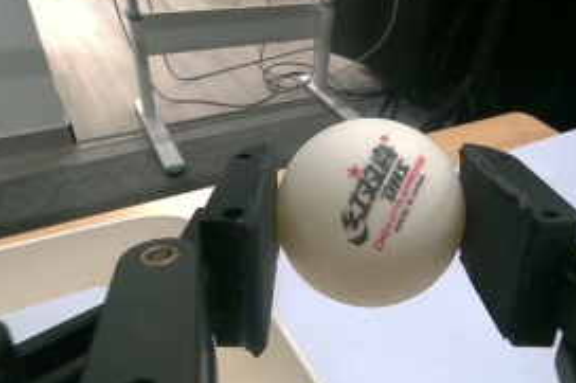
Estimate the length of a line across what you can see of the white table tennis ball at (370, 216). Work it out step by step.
Actual span ≈ 4.5 cm
Edges: (370, 119), (370, 305)
Apparent span = 305 − 119 = 186 px
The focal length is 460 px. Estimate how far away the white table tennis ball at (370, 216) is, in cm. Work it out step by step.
Depth = focal length × actual span ÷ apparent span = 460 × 4.5 ÷ 186 = 11.1 cm
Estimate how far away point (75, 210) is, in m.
1.42
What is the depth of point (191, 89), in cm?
211.4
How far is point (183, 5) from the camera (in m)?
2.90
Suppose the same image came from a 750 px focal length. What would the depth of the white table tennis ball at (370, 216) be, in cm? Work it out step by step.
Depth = focal length × actual span ÷ apparent span = 750 × 4.5 ÷ 186 = 18.1 cm
